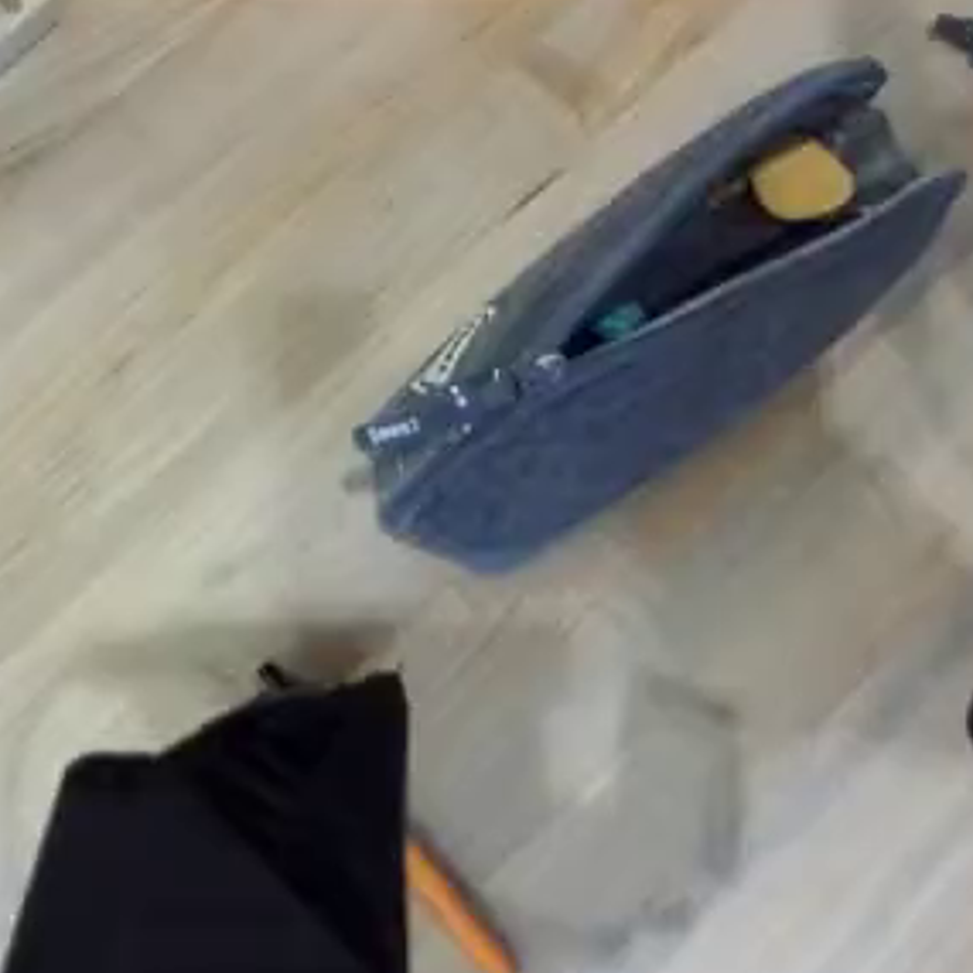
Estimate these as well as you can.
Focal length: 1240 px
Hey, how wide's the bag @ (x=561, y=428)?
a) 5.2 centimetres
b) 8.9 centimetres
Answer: b)
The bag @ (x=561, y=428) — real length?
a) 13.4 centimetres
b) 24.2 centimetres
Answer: b)
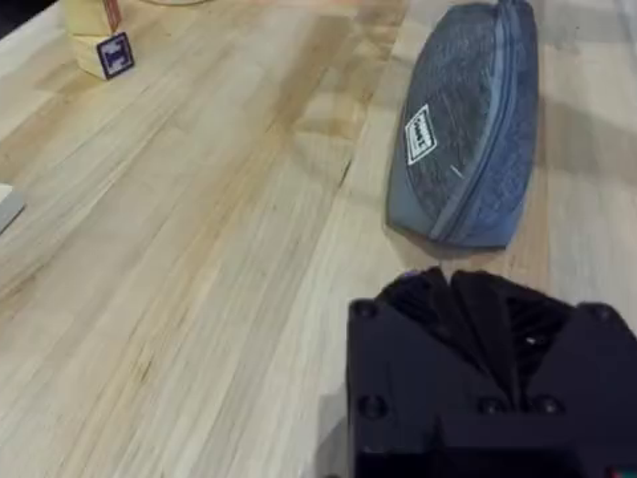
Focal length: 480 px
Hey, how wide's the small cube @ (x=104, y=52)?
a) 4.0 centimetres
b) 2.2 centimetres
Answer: a)
